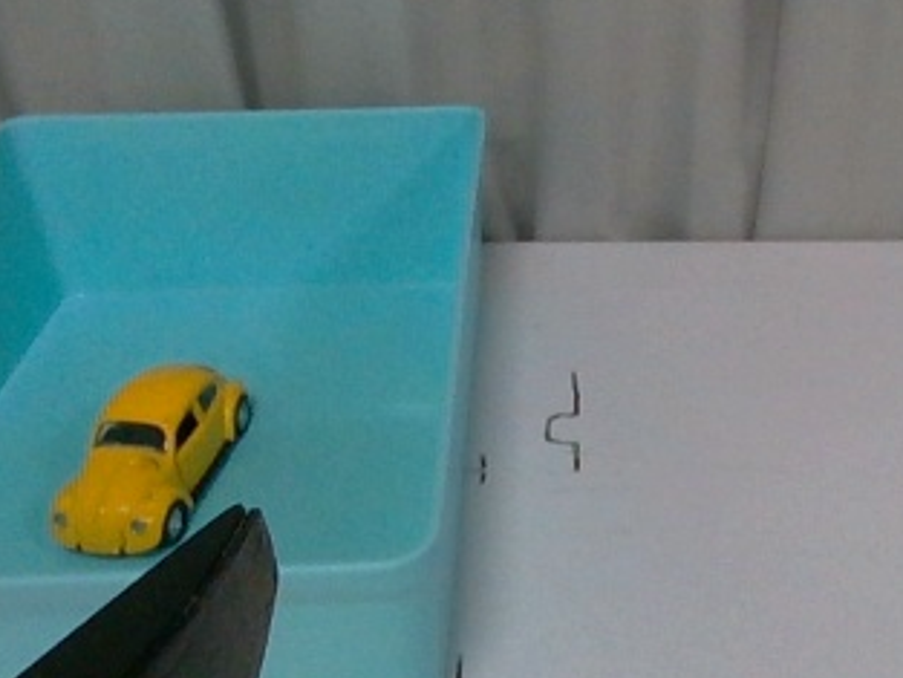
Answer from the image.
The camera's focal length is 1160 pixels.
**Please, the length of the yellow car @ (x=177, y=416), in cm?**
~8.5 cm

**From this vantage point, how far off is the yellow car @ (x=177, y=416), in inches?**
~17.7 in

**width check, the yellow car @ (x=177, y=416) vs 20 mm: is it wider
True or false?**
true

